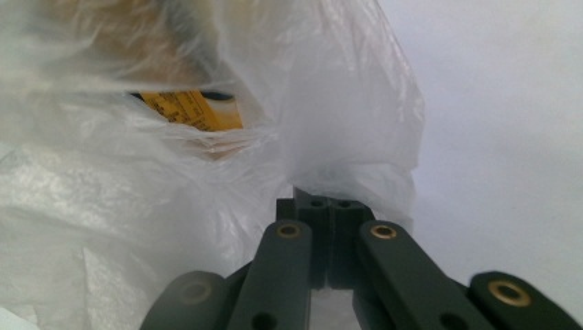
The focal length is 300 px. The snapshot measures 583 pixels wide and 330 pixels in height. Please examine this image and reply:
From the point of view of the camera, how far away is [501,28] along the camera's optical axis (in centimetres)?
20.5

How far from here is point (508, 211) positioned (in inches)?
5.20

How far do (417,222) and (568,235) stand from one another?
57 mm

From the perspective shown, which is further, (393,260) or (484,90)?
(484,90)

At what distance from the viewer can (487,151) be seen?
0.152 m

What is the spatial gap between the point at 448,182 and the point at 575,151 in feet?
0.195

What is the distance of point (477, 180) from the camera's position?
0.144 metres

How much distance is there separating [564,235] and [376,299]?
0.354 feet

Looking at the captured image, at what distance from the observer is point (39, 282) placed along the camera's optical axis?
16.0 cm

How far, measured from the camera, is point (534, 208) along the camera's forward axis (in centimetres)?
13.0

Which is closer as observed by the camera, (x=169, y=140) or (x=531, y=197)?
(x=531, y=197)

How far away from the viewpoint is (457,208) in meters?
0.138

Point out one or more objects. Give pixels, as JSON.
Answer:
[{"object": "yellow bottle label", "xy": [189, 109]}]

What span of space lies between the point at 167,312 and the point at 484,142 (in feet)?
0.543

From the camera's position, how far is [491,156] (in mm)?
150

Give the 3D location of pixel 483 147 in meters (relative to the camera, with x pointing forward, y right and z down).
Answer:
(0.154, 0.099, -0.009)

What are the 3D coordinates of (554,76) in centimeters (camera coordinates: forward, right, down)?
(17.1, 15.2, -5.1)
